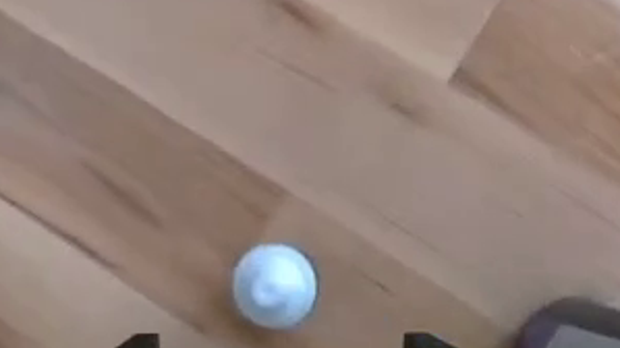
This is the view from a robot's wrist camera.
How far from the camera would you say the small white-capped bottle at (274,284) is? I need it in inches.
5.1in
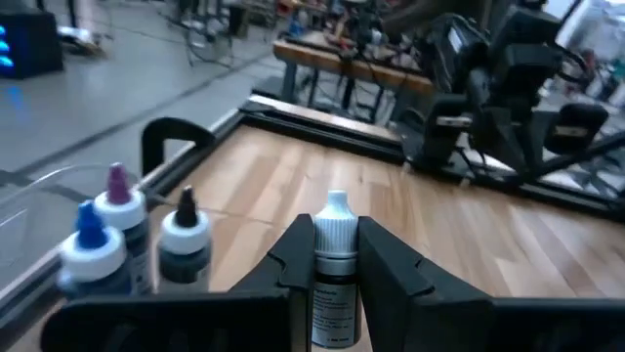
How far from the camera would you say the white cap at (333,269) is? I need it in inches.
3.8in
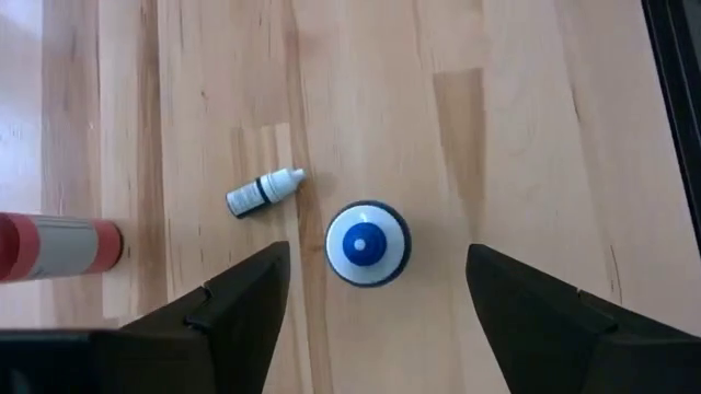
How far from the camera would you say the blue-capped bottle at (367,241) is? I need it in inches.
4.6in
